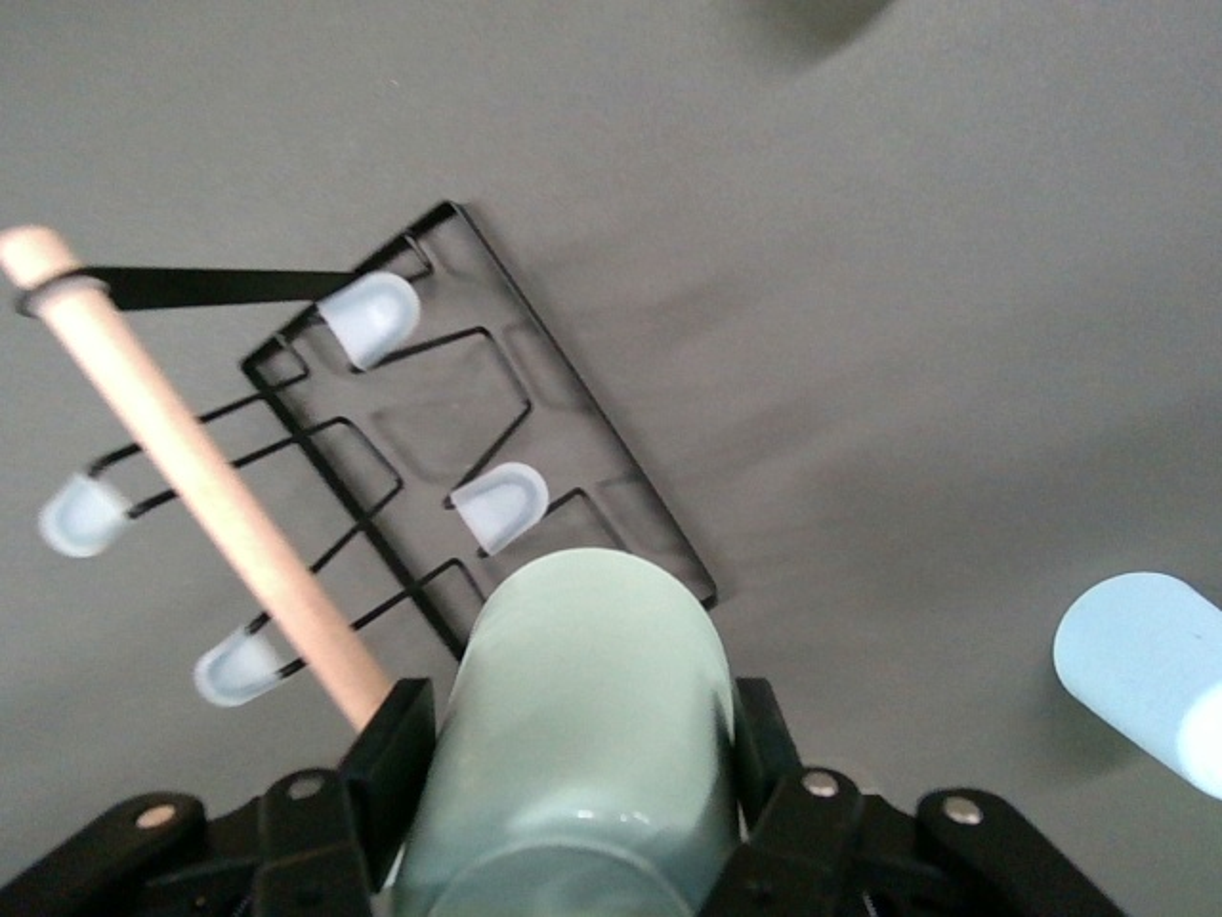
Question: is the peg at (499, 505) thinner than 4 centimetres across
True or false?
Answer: True

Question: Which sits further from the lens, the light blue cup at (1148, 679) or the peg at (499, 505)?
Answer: The light blue cup

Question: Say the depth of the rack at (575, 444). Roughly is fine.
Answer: 36 centimetres

